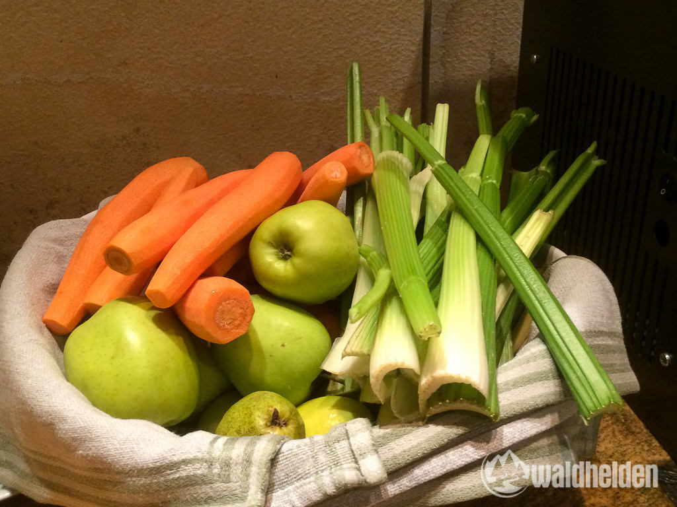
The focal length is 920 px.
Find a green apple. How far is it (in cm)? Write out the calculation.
Location: (134, 362)
Opposite edges: (76, 329), (196, 399)
Size in pixels = sqrt((196 - 76)^2 + (399 - 329)^2) = 139 px
True size: about 8.6 cm
Depth = focal length * true size / size in pixels = 920 * 8.6 / 139 = 56.9 cm
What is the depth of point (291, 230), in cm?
59.8
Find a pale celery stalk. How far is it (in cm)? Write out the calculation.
Location: (529, 290)
Opposite edges: (396, 115), (613, 410)
Size in pixels = sqrt((613 - 396)^2 + (410 - 115)^2) = 366 px
True size: about 21.9 cm
Depth = focal length * true size / size in pixels = 920 * 21.9 / 366 = 55.0 cm
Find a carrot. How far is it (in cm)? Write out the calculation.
Location: (102, 235)
Opposite edges: (46, 325), (177, 157)
Size in pixels = sqrt((177 - 46)^2 + (325 - 157)^2) = 213 px
True size: about 14.7 cm
Depth = focal length * true size / size in pixels = 920 * 14.7 / 213 = 63.5 cm
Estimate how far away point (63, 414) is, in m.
0.529
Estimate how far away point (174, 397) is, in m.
0.568
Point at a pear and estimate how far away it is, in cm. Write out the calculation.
Location: (262, 417)
Opposite edges: (221, 418), (301, 416)
Size in pixels = sqrt((301 - 221)^2 + (418 - 416)^2) = 80 px
True size: about 4.8 cm
Depth = focal length * true size / size in pixels = 920 * 4.8 / 80 = 55.2 cm
